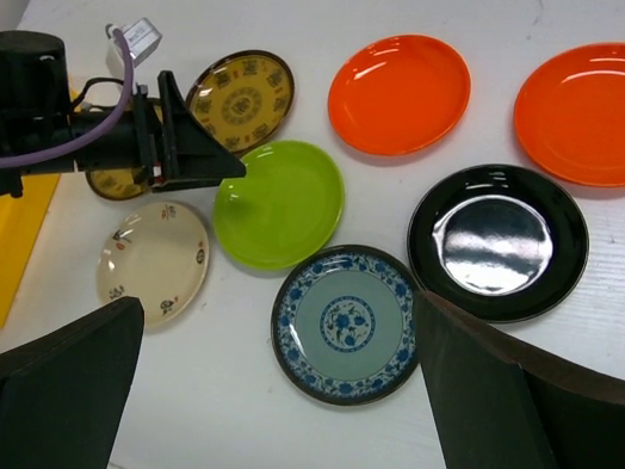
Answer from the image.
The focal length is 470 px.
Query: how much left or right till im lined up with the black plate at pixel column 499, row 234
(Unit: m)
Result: Right: 0.196 meters.
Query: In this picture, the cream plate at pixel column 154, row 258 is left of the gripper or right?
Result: Left.
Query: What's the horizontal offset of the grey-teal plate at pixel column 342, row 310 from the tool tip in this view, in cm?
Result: Right: 5.4 centimeters.
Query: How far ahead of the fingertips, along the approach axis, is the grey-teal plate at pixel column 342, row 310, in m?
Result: 0.163 meters.
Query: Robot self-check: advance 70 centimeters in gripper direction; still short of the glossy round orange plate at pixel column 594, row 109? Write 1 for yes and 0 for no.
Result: 0
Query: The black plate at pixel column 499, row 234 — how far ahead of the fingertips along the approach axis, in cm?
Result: 20.2 centimeters.
